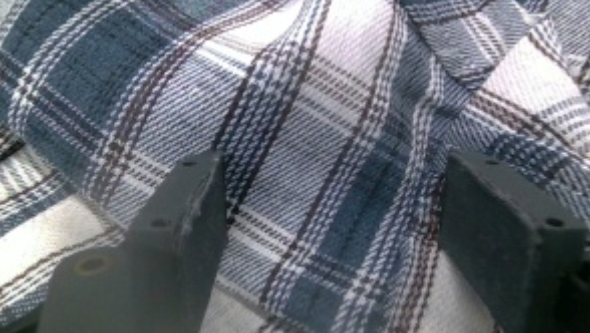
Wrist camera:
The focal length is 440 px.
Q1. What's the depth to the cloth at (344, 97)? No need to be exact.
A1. ~13 centimeters

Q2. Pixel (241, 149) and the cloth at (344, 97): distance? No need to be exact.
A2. ~3 centimeters

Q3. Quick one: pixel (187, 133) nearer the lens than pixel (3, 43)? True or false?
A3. true

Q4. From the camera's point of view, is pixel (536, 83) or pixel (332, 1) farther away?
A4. pixel (332, 1)

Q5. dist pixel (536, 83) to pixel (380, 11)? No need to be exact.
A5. ~5 centimeters

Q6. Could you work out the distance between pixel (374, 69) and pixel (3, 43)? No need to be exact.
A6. ~13 centimeters

